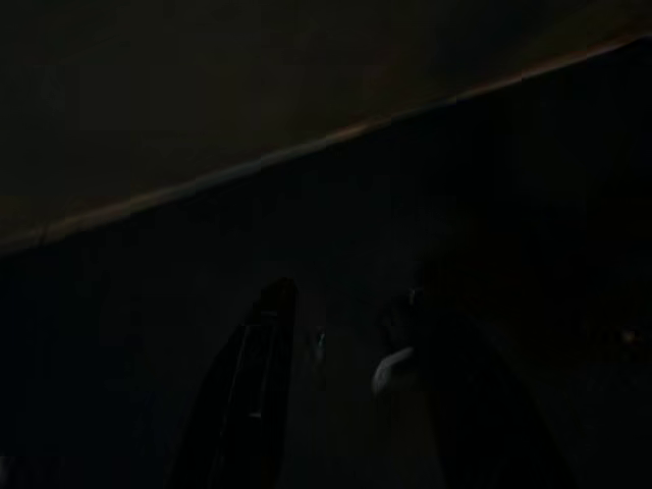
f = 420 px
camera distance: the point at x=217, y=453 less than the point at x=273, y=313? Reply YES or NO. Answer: YES.
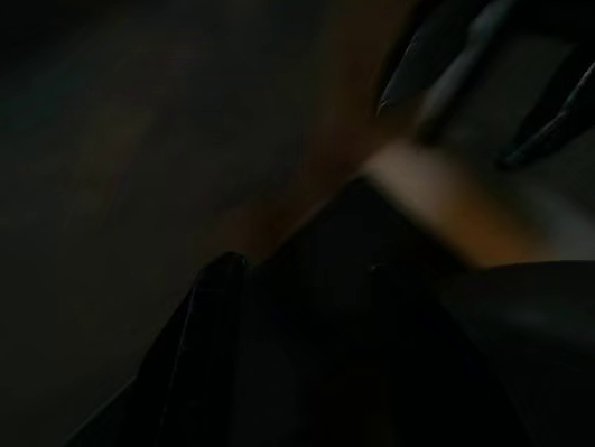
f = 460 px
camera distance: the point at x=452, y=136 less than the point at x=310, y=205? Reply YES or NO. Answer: NO.
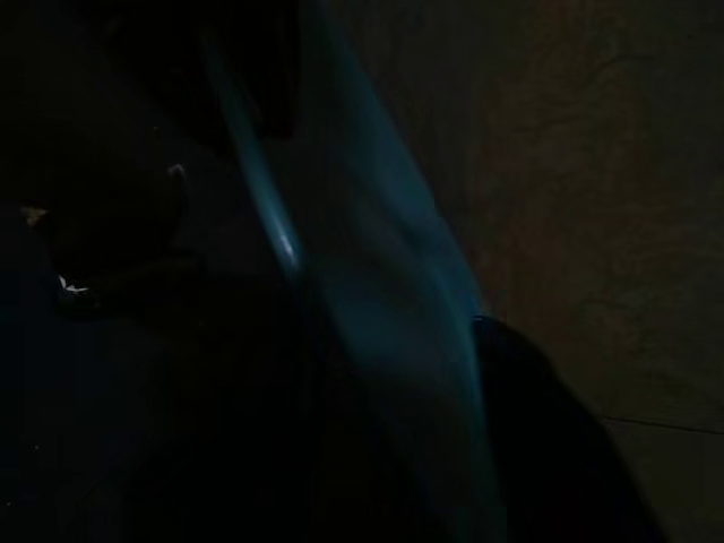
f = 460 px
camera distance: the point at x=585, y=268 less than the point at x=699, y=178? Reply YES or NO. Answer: NO.
